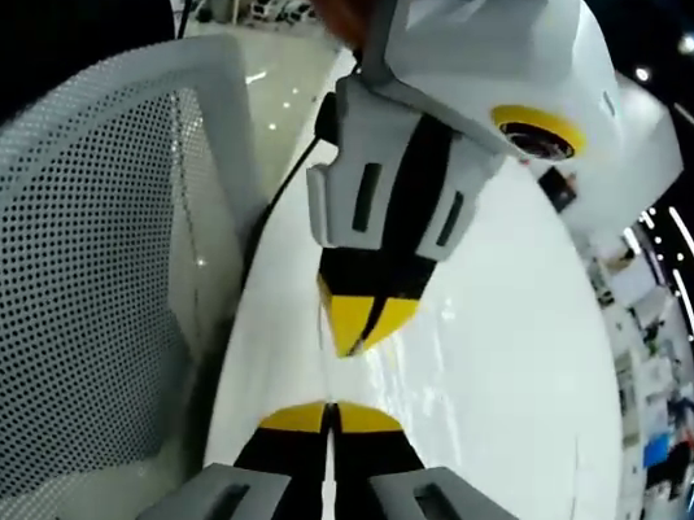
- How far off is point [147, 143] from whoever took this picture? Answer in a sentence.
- As far as I can tell, point [147, 143] is 113 mm from the camera.
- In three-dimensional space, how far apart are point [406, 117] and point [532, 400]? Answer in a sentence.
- A straight line from point [406, 117] to point [532, 400] would be 387 mm long.
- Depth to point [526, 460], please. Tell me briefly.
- The camera's distance to point [526, 460] comes out to 218 mm.
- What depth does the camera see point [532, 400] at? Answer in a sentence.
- From the viewpoint of this photo, point [532, 400] is 278 mm away.
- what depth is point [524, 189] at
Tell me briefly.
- The z-distance from the camera to point [524, 189] is 859 mm.
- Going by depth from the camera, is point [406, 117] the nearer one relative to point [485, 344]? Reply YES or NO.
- YES
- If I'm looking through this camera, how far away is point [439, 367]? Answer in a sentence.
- As far as I can tell, point [439, 367] is 239 mm from the camera.
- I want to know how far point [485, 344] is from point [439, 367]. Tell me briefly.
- distance from point [485, 344] to point [439, 367] is roughly 92 mm
